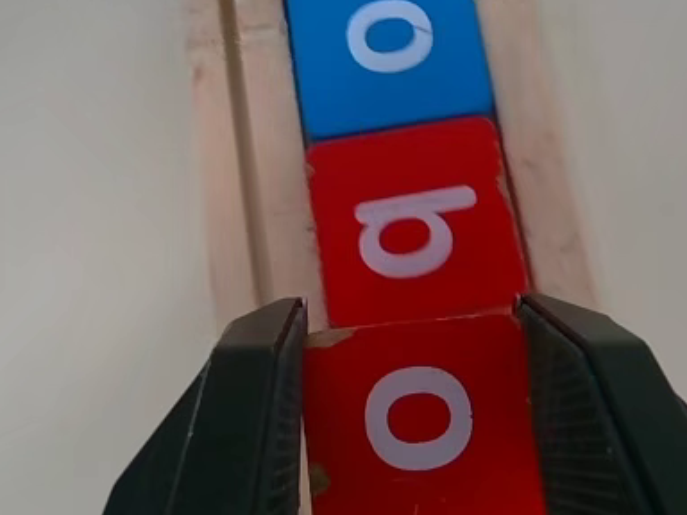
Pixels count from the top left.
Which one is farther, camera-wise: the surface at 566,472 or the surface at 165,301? surface at 165,301
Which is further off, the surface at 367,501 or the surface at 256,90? surface at 256,90
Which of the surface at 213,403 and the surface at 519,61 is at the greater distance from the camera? surface at 519,61
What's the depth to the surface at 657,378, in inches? 2.7
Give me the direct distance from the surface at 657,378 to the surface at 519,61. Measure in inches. 2.8
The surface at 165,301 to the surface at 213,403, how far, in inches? 2.4
